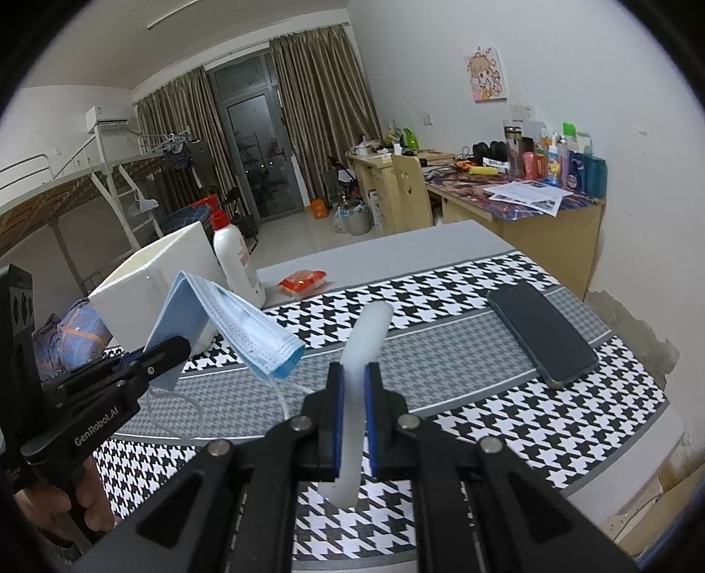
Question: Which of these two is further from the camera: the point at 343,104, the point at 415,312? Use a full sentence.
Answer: Comparing how far the point at 343,104 and the point at 415,312 are from the camera, the farther is the point at 343,104.

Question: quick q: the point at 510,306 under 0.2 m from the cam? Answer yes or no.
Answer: No.

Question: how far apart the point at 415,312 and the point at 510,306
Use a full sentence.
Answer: The 3D distance between the point at 415,312 and the point at 510,306 comes to 0.12 m.

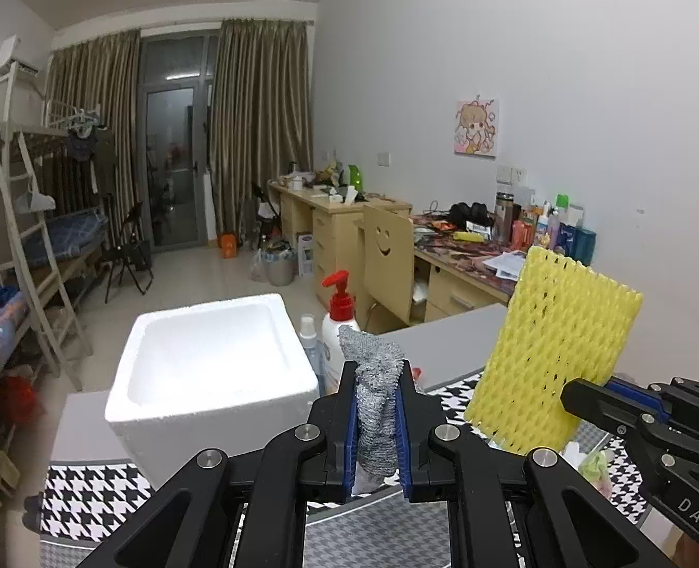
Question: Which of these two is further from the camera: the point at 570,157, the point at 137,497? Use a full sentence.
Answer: Comparing how far the point at 570,157 and the point at 137,497 are from the camera, the farther is the point at 570,157.

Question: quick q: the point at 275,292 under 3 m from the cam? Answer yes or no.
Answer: Yes.

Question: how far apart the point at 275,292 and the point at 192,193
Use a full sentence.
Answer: The 3D distance between the point at 275,292 and the point at 192,193 comes to 1.92 m.

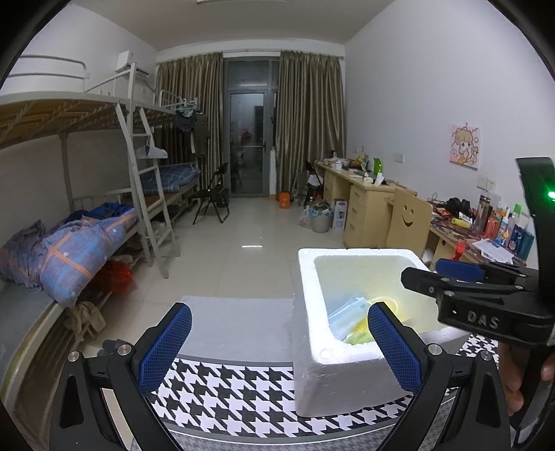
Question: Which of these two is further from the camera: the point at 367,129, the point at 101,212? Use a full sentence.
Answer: Comparing how far the point at 367,129 and the point at 101,212 are from the camera, the farther is the point at 367,129.

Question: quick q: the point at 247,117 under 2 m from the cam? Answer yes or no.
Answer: No.

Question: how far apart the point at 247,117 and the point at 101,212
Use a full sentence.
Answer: The 3D distance between the point at 247,117 and the point at 101,212 comes to 2.89 m.

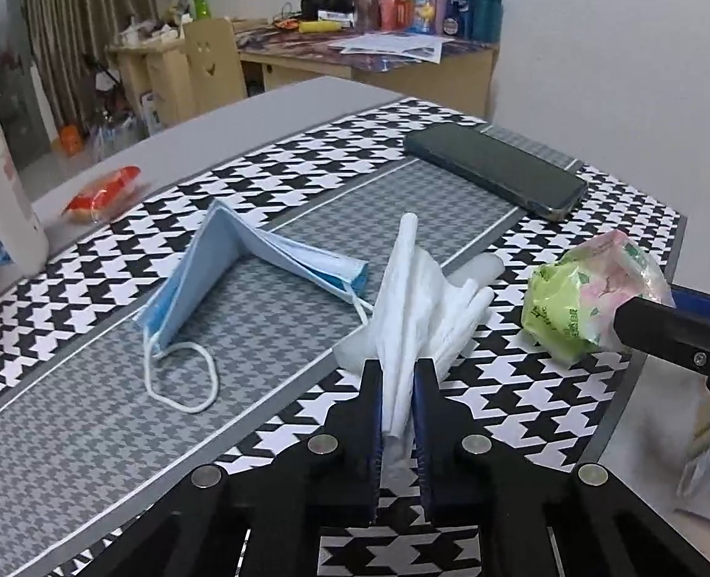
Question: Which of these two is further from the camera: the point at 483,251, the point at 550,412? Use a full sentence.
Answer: Comparing how far the point at 483,251 and the point at 550,412 are from the camera, the farther is the point at 483,251.

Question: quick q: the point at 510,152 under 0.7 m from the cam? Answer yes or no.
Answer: Yes.

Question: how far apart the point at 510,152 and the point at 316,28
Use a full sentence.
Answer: The 3D distance between the point at 510,152 and the point at 316,28 comes to 0.90 m.

